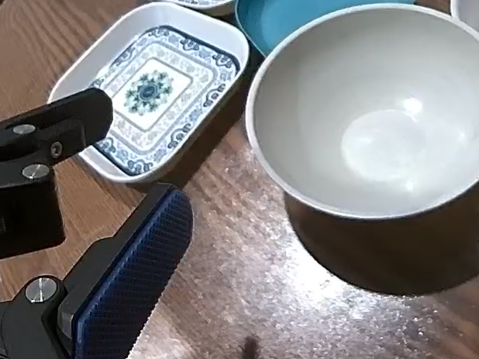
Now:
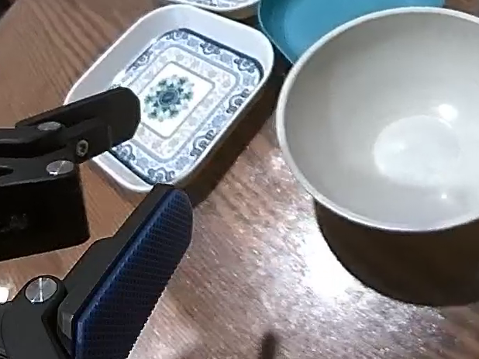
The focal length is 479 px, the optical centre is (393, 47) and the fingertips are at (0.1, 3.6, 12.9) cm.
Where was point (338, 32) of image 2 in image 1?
[306, 29]
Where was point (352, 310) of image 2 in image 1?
[318, 298]
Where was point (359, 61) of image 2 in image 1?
[327, 57]
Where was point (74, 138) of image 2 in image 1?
[49, 140]
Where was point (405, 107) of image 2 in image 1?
[372, 101]
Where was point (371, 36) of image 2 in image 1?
[339, 32]
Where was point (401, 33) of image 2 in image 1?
[369, 29]
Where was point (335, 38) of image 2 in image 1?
[303, 34]
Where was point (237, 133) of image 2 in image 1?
[212, 126]
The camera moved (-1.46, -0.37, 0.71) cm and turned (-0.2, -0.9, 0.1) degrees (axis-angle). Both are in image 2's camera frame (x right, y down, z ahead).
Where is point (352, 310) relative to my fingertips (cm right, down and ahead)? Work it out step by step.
In image 1: (318, 298)
Lens distortion: too large to triangulate
Estimated depth ≈ 22.1 cm
Right of the camera ≈ -2.1 cm
Down from the camera ≈ 13.6 cm
Offset = (right, down, depth) − fingertips = (-2.1, 13.6, 22.1) − (0.1, 3.6, 12.9) = (-2.2, 10.0, 9.2) cm
Is that point where the fingertips would close? no
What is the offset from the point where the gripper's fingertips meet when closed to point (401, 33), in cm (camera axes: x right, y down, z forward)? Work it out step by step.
In image 1: (369, 29)
Lens distortion: small
With the camera's turn undone = (369, 29) rotated by (0.2, 0.9, -0.1) degrees = (377, 27)
Parallax in x = 377 − 401 = -24 px
Pixels from centre = 377 − 393 = -16 px
Depth = (focal length × move right − pixels from centre × move ahead) ÷ parallax = (479 × (-1.46) − (-16) × 0.71) ÷ (-24) = (-699.34 − (-11.36)) ÷ (-24) = -687.98 ÷ (-24) = 28.7 cm
Right of the camera = (x − centre x) × depth ÷ focal length = (401 − 393) × 28.7 ÷ 479 = 0.5 cm
Down from the camera = (y − centre y) × depth ÷ focal length = (33 − 47) × 28.7 ÷ 479 = -0.8 cm
Offset = (right, down, depth) − fingertips = (0.5, -0.8, 28.7) − (0.1, 3.6, 12.9) = (0.4, -4.4, 15.8) cm
Is that point where the fingertips would close? no
